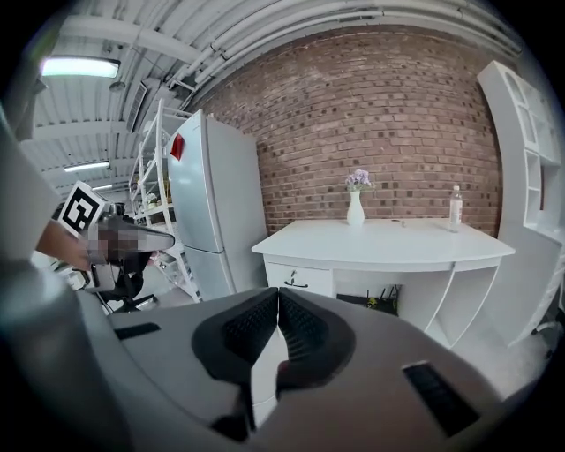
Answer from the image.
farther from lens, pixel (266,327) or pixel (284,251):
pixel (284,251)
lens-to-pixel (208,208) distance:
67.1 centimetres
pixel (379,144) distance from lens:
69.9 centimetres
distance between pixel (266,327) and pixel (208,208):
71.5 centimetres
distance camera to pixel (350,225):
76.9 centimetres
